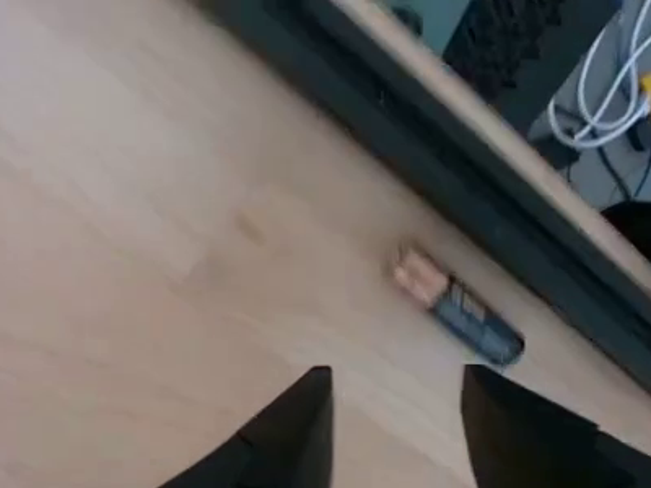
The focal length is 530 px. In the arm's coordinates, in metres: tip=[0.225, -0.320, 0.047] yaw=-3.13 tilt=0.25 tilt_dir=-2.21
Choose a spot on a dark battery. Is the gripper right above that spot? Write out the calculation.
Dark battery: at (433, 285)
Going straight down, the gripper lands at: (361, 331)
Gap right in the image ≈ 0.021 m
Gap up in the image ≈ 0.014 m
Image right, in the arm's axes = (cos(yaw), sin(yaw)) = (cos(-3.13), sin(-3.13)) = (-1.000, -0.012)
Image up, in the arm's axes = (-sin(yaw), cos(yaw)) = (0.012, -1.000)
Move = gap right × image right + gap up × image up = 0.021 × (-1.000, -0.012) + 0.014 × (0.012, -1.000) = (-0.021, -0.014) m
New position = tip + move = (0.225, -0.320) + (-0.021, -0.014) = (0.204, -0.334) m
Distance to move = √((-0.021)² + (-0.014)²) = 0.025 m
Lined up (within 0.02 m)? 0.025 ≥ 0.02, so no
